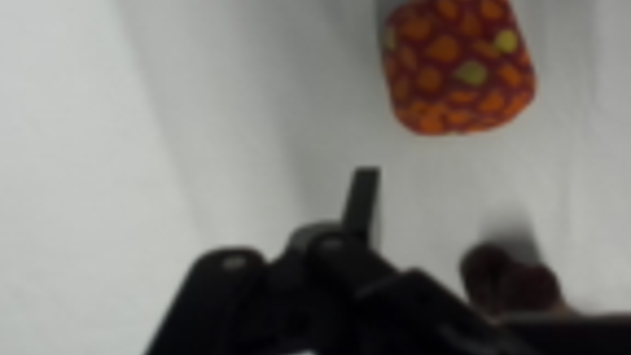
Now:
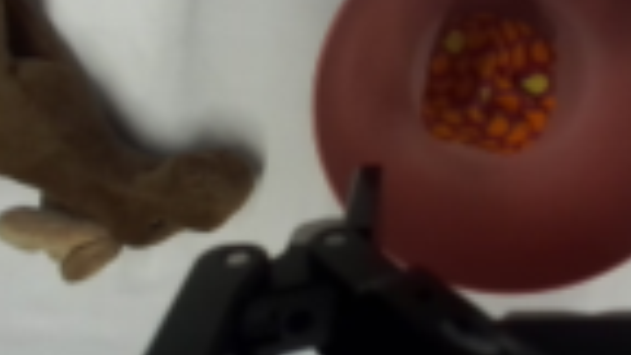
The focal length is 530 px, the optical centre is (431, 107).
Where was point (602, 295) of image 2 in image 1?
out of view
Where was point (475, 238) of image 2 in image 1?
out of view
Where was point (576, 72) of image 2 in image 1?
out of view
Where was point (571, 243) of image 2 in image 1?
out of view
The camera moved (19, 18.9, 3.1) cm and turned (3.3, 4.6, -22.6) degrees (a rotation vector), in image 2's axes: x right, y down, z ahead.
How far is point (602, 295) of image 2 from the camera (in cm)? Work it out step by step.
Same point in image 1: out of view, so can't triangulate
Depth by eye ≈ 31.9 cm
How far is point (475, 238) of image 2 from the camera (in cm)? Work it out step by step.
Same point in image 1: out of view, so can't triangulate
Depth by eye ≈ 26.6 cm
